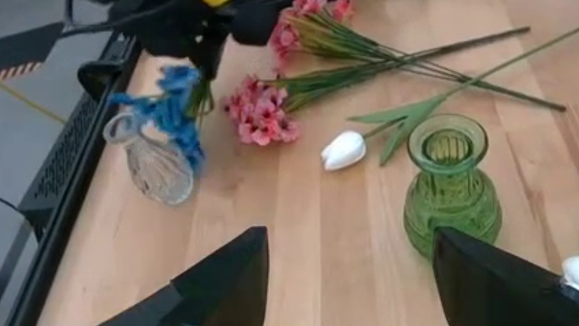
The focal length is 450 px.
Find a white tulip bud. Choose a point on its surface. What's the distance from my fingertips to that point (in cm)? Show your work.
Where the fingertips would meet: at (354, 254), depth ≈ 11.0 cm
White tulip bud: at (344, 151), depth ≈ 45.0 cm
Forward = object depth − fingertip depth = 45.0 − 11.0 = 34.0 cm
Right of the fingertips ≈ 2.2 cm
Down from the fingertips ≈ -4.5 cm
Straight-line distance = √(forward² + right² + down²) = √(34.0² + 2.2² + (-4.5)²) = 34.4 cm
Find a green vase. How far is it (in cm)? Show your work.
Location: (451, 193)
Opposite edges: (409, 191), (487, 176)
Size in pixels = √((487 − 409)² + (191 − 176)²) = 79 px
True size ≈ 5.6 cm
Depth = focal length × true size / size in pixels = 450 × 5.6 / 79 = 31.9 cm
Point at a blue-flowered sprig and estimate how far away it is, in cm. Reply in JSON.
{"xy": [162, 110], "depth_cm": 44.5}
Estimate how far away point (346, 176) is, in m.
0.46
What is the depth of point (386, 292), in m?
0.37
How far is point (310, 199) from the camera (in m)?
0.45
